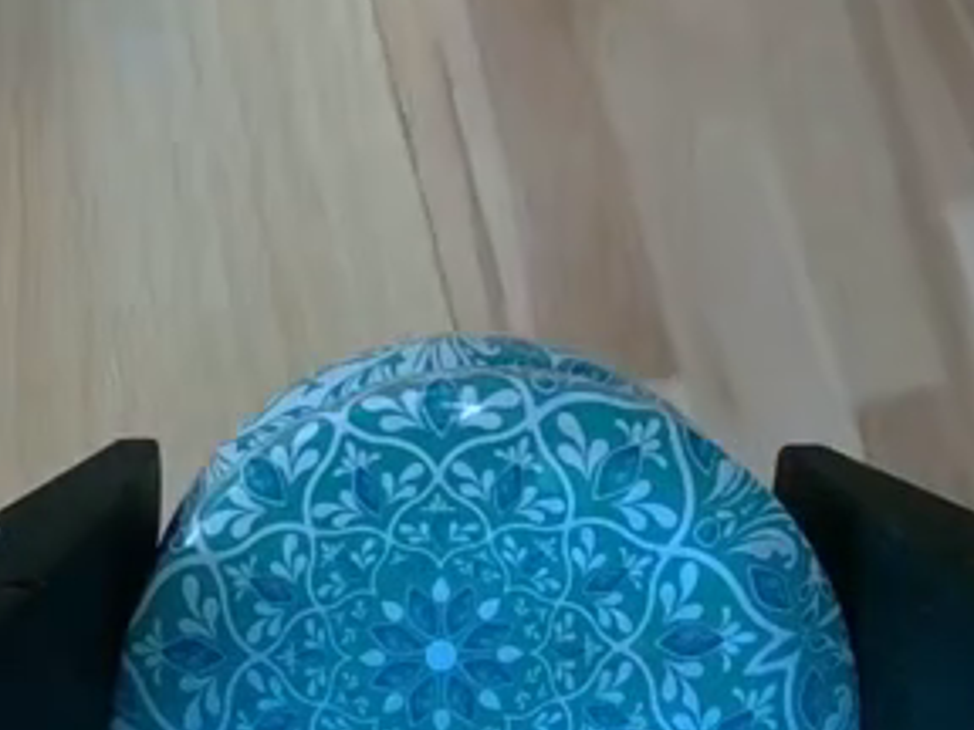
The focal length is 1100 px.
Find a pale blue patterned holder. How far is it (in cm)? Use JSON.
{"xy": [488, 711], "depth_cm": 8.3}
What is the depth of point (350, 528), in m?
0.082
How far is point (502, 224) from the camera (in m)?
0.325
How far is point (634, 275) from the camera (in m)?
0.321
